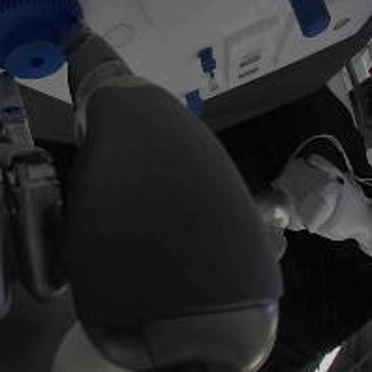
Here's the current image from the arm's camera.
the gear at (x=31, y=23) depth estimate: 3.5 inches
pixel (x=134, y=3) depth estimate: 5.0 inches
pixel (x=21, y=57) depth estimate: 3.8 inches
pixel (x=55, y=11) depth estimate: 3.6 inches
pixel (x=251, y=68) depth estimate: 11.5 inches
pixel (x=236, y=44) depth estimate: 8.5 inches
